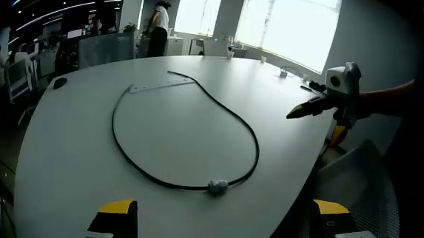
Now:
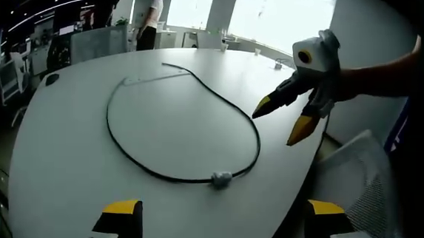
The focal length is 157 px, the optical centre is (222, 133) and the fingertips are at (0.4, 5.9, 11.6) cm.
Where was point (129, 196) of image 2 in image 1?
[126, 197]
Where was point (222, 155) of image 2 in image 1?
[221, 163]
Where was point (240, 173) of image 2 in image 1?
[237, 181]
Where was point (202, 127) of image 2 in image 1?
[203, 135]
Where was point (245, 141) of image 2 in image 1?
[244, 150]
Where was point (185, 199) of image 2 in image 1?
[182, 205]
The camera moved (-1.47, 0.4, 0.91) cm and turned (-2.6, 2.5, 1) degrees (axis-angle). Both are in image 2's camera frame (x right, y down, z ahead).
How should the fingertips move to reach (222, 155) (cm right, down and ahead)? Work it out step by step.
In image 1: (221, 163)
Lens distortion: small
With the camera's turn undone = (221, 163) rotated by (2.6, -2.5, -1) degrees = (215, 156)
Parallax in x = 215 - 222 = -7 px, too small to triangulate
Depth ≈ 30.6 cm
Right of the camera ≈ -0.1 cm
Down from the camera ≈ 4.4 cm
From the fingertips = (right, down, depth) - fingertips = (-0.1, 4.4, 30.6) - (0.4, 5.9, 11.6) = (-0.5, -1.5, 19.0) cm
Would closing now pinch that exact spot? no
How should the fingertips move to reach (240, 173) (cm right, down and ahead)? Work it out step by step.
In image 1: (237, 181)
Lens distortion: small
With the camera's turn undone = (237, 181) rotated by (2.6, -2.5, -1) degrees = (231, 173)
Parallax in x = 231 - 240 = -9 px, too small to triangulate
Depth ≈ 27.3 cm
Right of the camera ≈ 3.2 cm
Down from the camera ≈ 7.2 cm
From the fingertips = (right, down, depth) - fingertips = (3.2, 7.2, 27.3) - (0.4, 5.9, 11.6) = (2.8, 1.3, 15.7) cm
Would closing now pinch that exact spot? no
